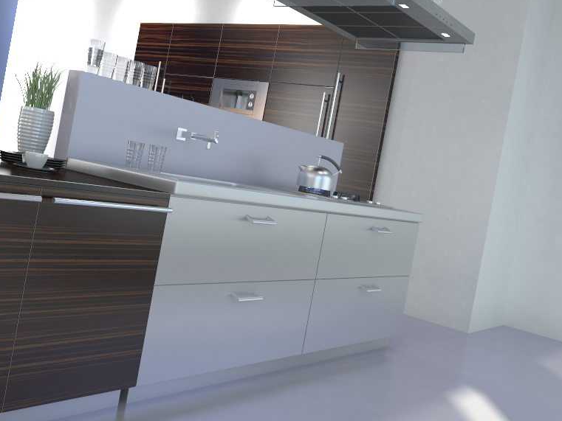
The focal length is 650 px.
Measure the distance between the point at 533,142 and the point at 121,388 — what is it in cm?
450

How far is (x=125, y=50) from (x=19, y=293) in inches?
258

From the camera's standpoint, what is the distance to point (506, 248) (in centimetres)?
567

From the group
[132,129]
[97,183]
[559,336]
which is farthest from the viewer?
[559,336]

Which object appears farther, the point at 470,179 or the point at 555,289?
the point at 555,289

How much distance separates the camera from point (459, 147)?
541 cm

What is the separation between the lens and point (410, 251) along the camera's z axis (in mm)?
4256

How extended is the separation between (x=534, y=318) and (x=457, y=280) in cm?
100

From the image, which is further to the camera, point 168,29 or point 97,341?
point 168,29

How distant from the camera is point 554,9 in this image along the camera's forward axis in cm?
563

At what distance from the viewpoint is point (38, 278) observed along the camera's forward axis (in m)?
2.18

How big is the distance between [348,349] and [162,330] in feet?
5.31

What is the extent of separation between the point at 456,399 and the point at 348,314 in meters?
0.74

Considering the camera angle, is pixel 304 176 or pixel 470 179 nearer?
pixel 304 176

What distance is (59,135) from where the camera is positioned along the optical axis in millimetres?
3027

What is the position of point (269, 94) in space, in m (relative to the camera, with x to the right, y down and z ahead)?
(-0.12, -1.18, 6.64)

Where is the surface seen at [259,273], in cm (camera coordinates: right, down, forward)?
(-10, 29, 307)

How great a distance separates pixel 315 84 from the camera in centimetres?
629

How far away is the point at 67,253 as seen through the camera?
225 cm

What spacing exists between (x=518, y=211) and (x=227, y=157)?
3.15 meters

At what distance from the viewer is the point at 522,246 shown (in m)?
5.89

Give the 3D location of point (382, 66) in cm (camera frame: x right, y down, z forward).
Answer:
(92, -130, 585)

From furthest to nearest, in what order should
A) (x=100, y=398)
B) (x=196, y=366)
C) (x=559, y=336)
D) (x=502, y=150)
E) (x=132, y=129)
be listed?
(x=559, y=336)
(x=502, y=150)
(x=132, y=129)
(x=196, y=366)
(x=100, y=398)
